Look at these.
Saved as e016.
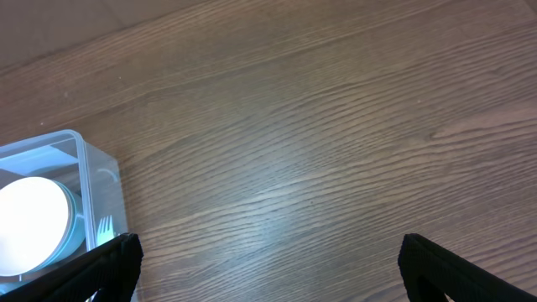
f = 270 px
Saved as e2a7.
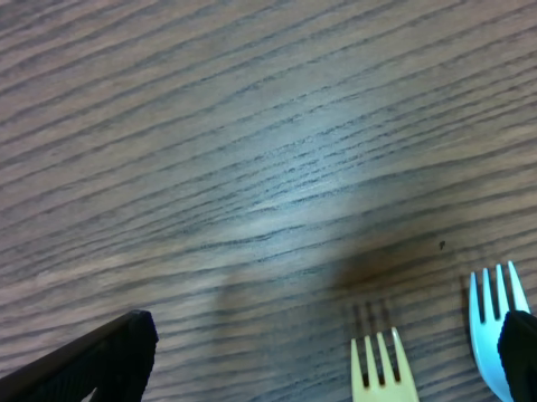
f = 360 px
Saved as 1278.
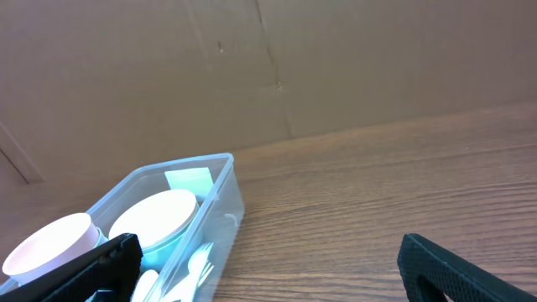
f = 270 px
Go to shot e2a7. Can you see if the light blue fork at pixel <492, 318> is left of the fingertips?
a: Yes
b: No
b
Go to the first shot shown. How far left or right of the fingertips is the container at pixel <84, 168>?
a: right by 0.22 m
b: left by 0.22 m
b
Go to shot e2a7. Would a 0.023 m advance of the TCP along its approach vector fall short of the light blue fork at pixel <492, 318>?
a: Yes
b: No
a
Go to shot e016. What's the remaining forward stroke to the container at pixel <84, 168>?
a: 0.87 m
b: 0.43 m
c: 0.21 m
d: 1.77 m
c
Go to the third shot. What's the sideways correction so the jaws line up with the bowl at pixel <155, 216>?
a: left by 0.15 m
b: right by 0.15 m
a
